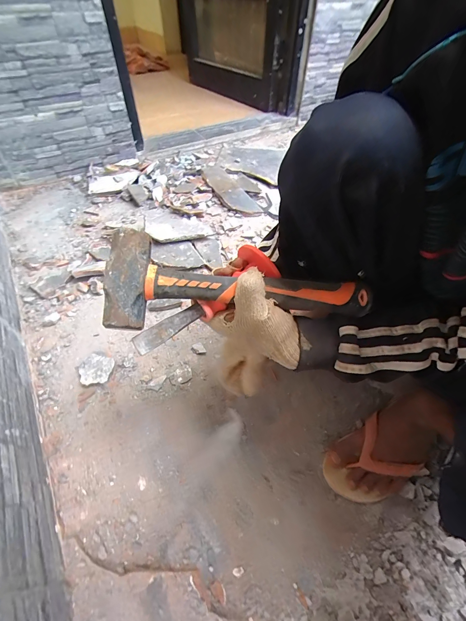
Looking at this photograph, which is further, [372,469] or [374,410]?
[374,410]

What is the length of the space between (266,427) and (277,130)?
49.72 inches

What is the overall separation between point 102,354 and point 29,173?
2.217ft

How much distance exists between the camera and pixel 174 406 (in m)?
0.503

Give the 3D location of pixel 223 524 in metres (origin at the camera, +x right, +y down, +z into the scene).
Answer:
(-0.014, 0.302, 0.398)

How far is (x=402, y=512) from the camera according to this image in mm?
406

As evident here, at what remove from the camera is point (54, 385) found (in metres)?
0.512

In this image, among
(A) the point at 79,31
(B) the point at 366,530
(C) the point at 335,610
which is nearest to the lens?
(C) the point at 335,610

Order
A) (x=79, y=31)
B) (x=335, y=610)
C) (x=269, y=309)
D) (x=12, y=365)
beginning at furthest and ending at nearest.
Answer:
(x=79, y=31) → (x=12, y=365) → (x=335, y=610) → (x=269, y=309)

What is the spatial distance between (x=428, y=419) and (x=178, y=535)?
0.372 metres

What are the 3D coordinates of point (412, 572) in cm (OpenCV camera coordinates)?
(23.2, 33.8, 36.4)

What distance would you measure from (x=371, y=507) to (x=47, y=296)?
72.8 cm

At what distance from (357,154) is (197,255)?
1.803 feet

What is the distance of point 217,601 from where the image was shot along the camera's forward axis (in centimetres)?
34.6

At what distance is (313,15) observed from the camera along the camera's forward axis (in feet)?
3.378

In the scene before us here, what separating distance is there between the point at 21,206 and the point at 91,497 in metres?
0.846

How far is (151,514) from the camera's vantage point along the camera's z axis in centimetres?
40.1

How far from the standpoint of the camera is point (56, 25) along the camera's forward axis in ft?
1.957

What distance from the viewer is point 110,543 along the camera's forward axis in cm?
38.0

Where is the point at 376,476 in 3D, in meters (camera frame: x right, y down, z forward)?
(0.211, 0.244, 0.414)

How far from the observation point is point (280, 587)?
35.9 cm

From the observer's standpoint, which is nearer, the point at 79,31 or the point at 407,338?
the point at 407,338

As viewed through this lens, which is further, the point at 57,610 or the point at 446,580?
the point at 446,580
